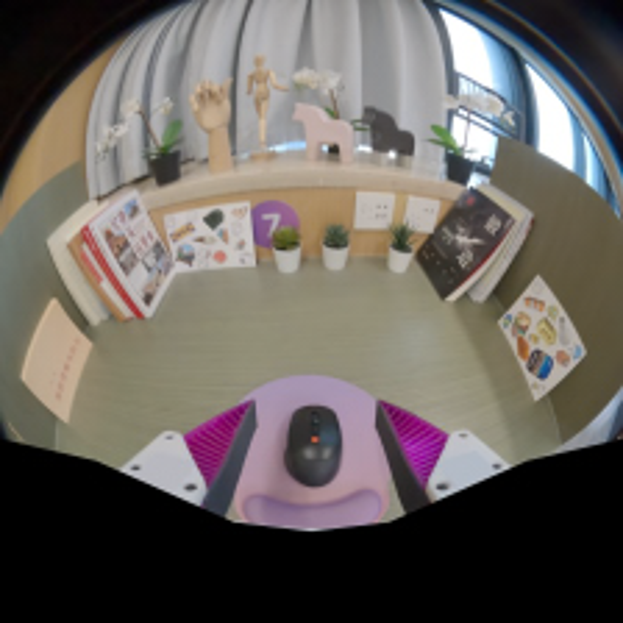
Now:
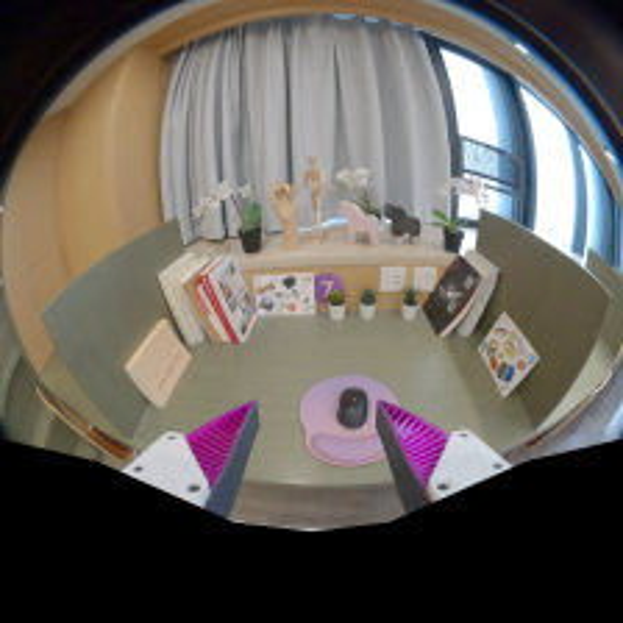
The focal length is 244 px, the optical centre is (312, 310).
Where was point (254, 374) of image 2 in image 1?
[157, 371]
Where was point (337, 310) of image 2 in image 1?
[288, 257]
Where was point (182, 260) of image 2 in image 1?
[78, 213]
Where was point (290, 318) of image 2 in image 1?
[219, 273]
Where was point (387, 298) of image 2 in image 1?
[366, 240]
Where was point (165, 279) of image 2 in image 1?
[54, 242]
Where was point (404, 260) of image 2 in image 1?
[393, 182]
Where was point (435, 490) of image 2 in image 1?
on the gripper
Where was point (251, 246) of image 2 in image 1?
[165, 175]
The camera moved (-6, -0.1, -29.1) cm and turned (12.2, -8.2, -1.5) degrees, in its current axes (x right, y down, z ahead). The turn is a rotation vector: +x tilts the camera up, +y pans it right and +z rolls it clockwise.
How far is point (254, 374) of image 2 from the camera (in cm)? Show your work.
Match in image 1: (157, 371)
Lens distortion: too large to triangulate
Estimated depth ≈ 64.3 cm
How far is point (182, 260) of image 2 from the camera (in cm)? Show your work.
Match in image 1: (78, 213)
Lens distortion: too large to triangulate
Estimated depth ≈ 72.7 cm
